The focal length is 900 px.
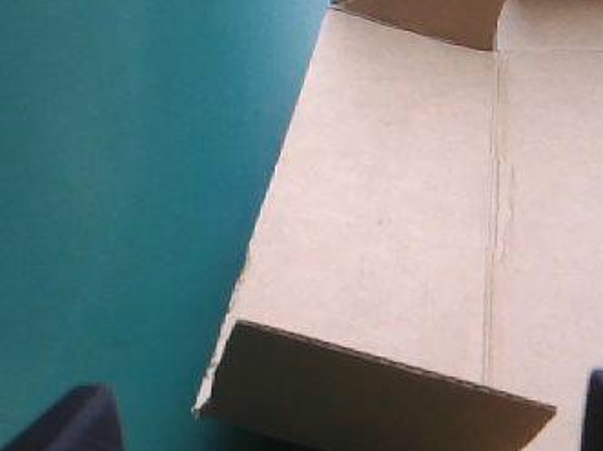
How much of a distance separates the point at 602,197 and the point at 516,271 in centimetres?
6.2

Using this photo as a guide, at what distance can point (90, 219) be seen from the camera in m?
0.420

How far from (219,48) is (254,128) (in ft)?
0.280

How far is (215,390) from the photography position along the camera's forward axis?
0.935 feet

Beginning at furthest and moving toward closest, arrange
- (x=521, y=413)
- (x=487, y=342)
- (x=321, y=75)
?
(x=321, y=75) → (x=487, y=342) → (x=521, y=413)

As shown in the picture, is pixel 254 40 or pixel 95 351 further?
pixel 254 40

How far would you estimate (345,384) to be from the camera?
262 mm

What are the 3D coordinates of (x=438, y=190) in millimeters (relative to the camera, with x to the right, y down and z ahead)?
(62, -16, 407)

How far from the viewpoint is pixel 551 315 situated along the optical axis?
347 mm

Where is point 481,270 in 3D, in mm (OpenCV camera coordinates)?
(74, 18, 368)

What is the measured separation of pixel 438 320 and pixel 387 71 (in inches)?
6.21

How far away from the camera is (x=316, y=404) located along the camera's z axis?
10.84 inches

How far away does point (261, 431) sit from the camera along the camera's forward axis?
0.300m

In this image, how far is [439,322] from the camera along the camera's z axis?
346 millimetres

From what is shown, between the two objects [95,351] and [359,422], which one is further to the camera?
[95,351]

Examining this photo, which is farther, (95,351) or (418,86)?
(418,86)

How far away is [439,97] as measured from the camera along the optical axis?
45.6 cm

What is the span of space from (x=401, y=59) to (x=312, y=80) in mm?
57

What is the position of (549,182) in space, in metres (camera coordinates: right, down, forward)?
(0.113, -0.019, 0.404)

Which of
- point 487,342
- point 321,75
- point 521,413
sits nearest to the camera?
point 521,413

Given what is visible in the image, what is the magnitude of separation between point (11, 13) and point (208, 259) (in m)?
0.275

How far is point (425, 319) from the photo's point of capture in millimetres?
345

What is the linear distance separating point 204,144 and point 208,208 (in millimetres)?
50
